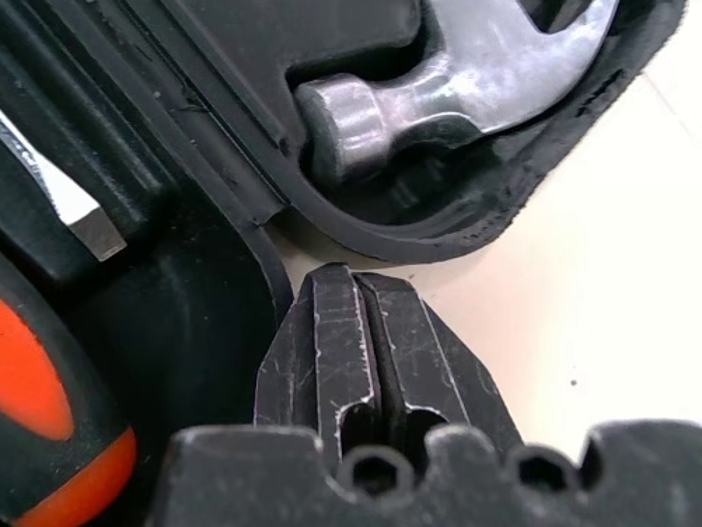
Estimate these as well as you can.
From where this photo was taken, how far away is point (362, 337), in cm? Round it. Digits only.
7
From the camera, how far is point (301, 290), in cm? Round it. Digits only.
9
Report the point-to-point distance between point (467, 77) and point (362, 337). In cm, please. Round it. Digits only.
7
